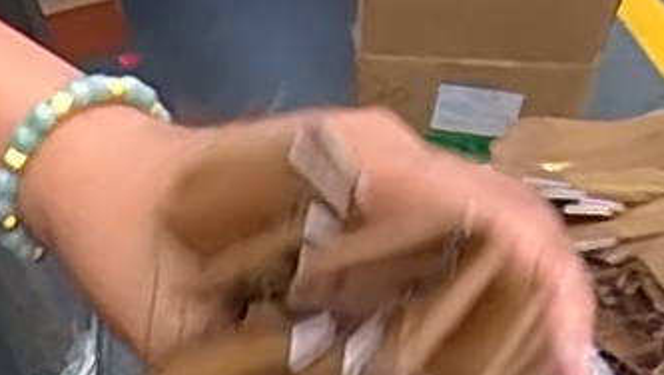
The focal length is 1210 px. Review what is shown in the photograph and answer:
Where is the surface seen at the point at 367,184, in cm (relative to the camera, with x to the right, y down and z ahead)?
(0.7, -0.1, 25.1)

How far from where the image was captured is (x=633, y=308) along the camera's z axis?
57.9cm

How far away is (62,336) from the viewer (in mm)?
1101

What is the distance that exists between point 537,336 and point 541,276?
0.012 metres

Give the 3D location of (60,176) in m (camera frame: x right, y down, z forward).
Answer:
(-0.069, -0.003, 0.302)

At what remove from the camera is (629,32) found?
62.99 inches

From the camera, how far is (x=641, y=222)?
60.3 cm

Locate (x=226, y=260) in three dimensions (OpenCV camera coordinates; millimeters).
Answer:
(-22, 15, 245)

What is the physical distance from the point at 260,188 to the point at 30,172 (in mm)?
89

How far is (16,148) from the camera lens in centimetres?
30.5

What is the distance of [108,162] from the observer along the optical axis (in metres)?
0.304

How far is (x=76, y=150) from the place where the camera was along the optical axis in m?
0.306

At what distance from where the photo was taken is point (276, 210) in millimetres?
239

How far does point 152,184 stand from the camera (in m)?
0.296
